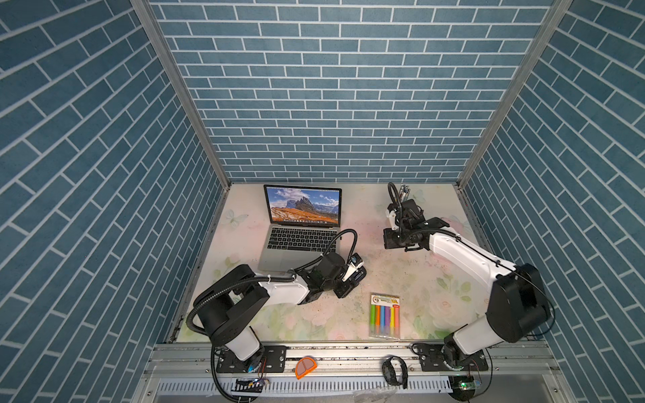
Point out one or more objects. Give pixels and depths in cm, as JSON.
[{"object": "black wristwatch on rail", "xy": [389, 372], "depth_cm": 69.3}, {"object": "orange tool on rail", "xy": [305, 366], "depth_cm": 71.3}, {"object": "white fabric butterfly decoration", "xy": [229, 213], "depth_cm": 111.5}]
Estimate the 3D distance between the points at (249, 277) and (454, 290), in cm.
74.0
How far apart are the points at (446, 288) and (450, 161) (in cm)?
60.2
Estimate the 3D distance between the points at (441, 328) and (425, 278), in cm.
16.9
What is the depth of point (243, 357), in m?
0.612
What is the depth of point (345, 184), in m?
1.244
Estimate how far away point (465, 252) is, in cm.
53.7
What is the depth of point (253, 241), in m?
1.023
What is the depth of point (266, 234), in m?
1.042
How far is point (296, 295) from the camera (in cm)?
61.2
